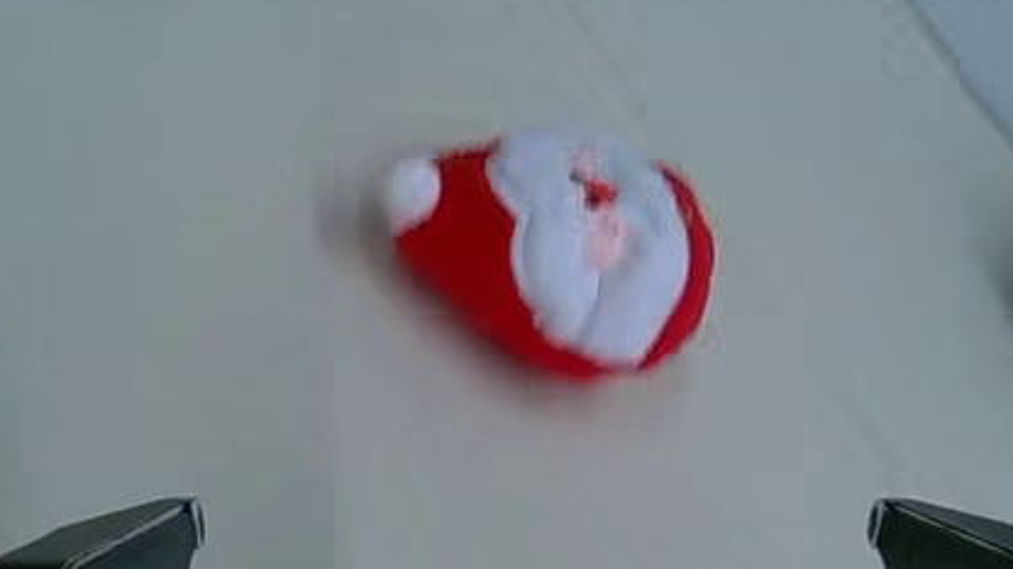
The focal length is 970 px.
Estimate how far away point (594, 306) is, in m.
0.219
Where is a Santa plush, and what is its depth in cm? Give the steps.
Location: (565, 242)
Opposite edges: (526, 133), (586, 377)
Size in the image = sqrt((586 - 526)^2 + (377 - 133)^2) = 251 px
Real size: about 5.9 cm
Distance = focal length * real size / size in the image = 970 * 5.9 / 251 = 22.8 cm
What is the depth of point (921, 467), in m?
0.319
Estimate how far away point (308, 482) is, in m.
0.187
